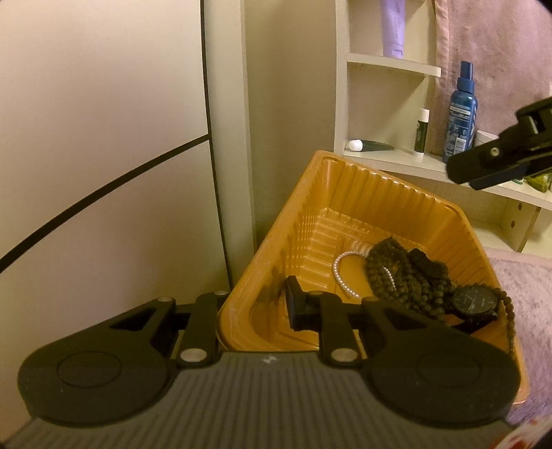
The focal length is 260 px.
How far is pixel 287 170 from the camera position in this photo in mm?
466

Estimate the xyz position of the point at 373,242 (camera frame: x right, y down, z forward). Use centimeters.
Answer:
(12.3, 2.7, 28.7)

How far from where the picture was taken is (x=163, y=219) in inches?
13.86

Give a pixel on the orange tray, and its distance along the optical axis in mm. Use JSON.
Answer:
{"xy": [345, 187], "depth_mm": 303}

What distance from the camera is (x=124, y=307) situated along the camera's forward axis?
298 mm

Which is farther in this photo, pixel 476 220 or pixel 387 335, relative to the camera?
pixel 476 220

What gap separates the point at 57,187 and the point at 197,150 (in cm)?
23.7

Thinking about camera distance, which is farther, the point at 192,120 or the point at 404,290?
the point at 192,120

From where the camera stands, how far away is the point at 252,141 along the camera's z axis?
17.78 inches

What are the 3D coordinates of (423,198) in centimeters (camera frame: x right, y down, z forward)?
(19.2, -2.6, 28.2)

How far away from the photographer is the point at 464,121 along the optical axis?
25.4cm

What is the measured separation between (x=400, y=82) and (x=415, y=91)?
26 mm

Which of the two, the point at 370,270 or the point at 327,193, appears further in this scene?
the point at 327,193

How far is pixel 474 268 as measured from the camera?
195 mm

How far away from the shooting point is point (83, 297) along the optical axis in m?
0.234

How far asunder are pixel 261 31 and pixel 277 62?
6.2cm

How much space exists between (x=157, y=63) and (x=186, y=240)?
0.277 metres

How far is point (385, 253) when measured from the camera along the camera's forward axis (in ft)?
0.832
